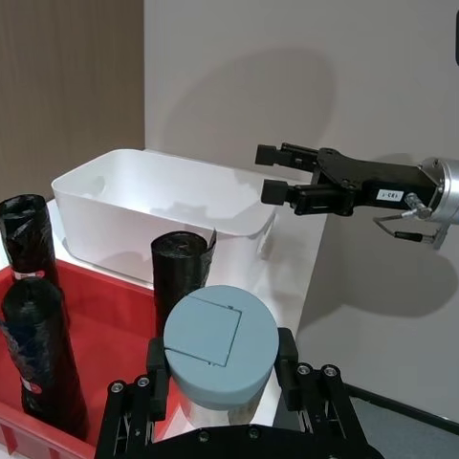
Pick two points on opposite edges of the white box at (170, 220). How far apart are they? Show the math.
True span ≈ 28.3 cm
Edge pixels: (54, 195), (264, 240)
Span in pixels = √((264 − 54)² + (240 − 195)²) = 215 px
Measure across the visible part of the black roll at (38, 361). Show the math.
True span ≈ 3.9 cm
Edge pixels: (16, 366), (72, 354)
Span in pixels = √((72 − 16)² + (366 − 354)²) = 57 px
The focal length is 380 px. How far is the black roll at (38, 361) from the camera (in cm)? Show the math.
Depth = focal length × true span / span in pixels = 380 × 3.9 / 57 = 26.0 cm
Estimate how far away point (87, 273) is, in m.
0.427
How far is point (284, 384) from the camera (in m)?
0.158
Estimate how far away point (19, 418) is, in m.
0.272
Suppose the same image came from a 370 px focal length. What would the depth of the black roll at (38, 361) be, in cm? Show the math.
Depth = focal length × true span / span in pixels = 370 × 3.9 / 57 = 25.3 cm
